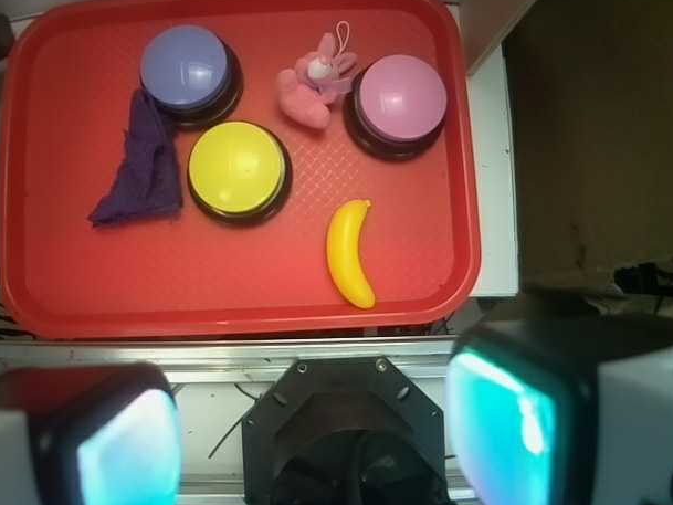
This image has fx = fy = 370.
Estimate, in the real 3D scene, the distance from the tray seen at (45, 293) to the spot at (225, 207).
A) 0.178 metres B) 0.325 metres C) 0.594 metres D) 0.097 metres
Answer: A
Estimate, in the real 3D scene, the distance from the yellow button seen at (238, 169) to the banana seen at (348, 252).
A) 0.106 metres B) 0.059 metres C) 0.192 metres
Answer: A
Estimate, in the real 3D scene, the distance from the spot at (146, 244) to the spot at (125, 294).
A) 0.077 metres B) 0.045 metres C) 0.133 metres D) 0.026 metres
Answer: B
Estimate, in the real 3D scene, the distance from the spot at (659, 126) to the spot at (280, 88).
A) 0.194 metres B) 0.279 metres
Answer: B
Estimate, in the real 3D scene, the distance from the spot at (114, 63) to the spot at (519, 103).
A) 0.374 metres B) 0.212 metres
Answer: A
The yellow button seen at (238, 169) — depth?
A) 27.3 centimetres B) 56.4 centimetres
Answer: A
